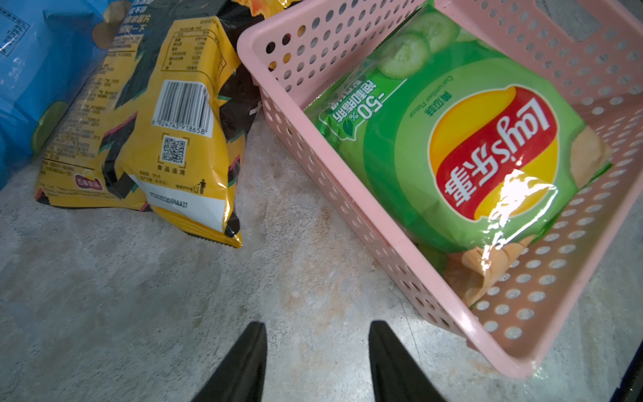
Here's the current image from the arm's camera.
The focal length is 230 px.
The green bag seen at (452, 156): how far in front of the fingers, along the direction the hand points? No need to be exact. 8 cm
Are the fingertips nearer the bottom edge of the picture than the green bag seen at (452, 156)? yes
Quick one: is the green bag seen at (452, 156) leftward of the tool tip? no
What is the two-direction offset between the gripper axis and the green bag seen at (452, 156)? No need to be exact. right 9 cm; up 5 cm
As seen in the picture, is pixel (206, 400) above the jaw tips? no
